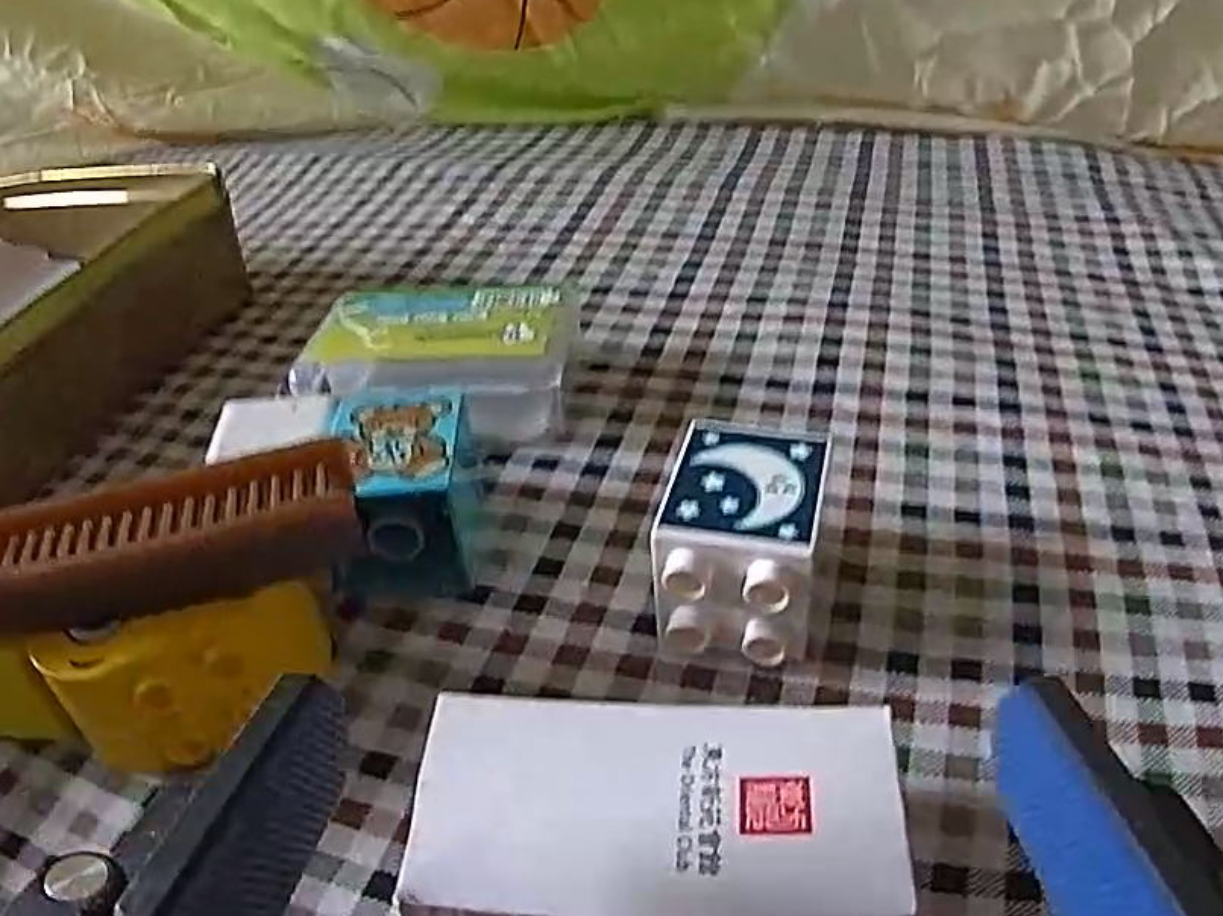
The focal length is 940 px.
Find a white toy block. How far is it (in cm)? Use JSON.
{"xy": [744, 492], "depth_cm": 18.3}
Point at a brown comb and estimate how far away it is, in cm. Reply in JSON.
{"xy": [238, 527], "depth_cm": 15.8}
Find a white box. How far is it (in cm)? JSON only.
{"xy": [635, 848], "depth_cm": 12.6}
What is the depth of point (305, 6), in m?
0.424
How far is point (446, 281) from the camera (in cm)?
33.5
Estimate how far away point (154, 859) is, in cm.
7.0
